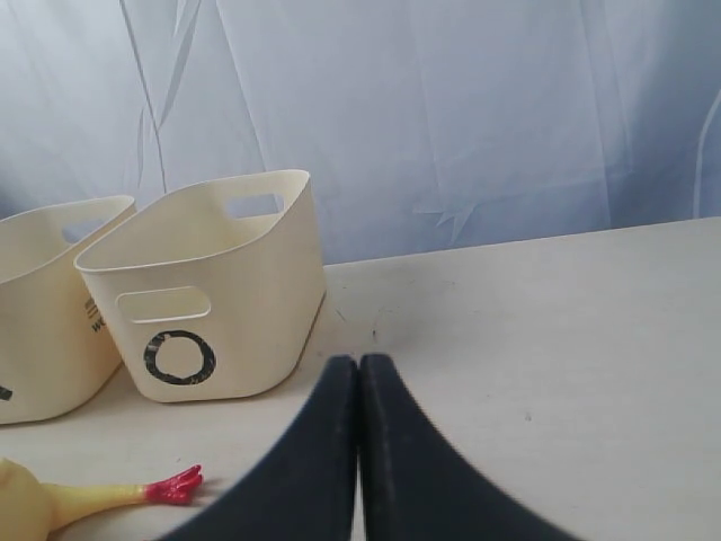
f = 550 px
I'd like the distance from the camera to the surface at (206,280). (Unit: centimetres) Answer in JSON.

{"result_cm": 43.3}

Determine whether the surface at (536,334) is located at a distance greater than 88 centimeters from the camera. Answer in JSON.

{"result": false}

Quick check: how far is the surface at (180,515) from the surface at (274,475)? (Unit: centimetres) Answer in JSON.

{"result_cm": 36.9}

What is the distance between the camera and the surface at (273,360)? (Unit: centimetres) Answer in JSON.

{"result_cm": 49.2}

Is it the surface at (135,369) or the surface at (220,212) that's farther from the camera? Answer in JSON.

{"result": "surface at (220,212)"}

